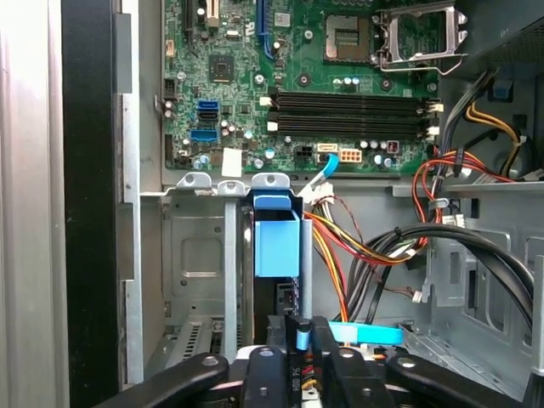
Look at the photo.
What's the z-distance of the spot at pixel <76, 132> from the camera, in metres?
0.130
What's the z-distance of the disk at <278, 242> from the camera, in metres?
0.157
What's the z-distance of the spot at pixel <386, 137> from the camera, in metres?
0.305
What's the z-distance of the spot at pixel <53, 343> from the camera, in metres?
0.302
What's the z-distance of the spot at pixel <195, 204> from the camera, in metres?
0.309
What's the z-distance of the spot at pixel <541, 238> from the camera, in metres?
0.205
The spot at pixel <469, 101> is further than the spot at pixel <381, 338> by how much, in metres?
0.133
What's the length of the vector from the disk at <278, 242> to the spot at pixel <541, 238>, in metres?
0.170
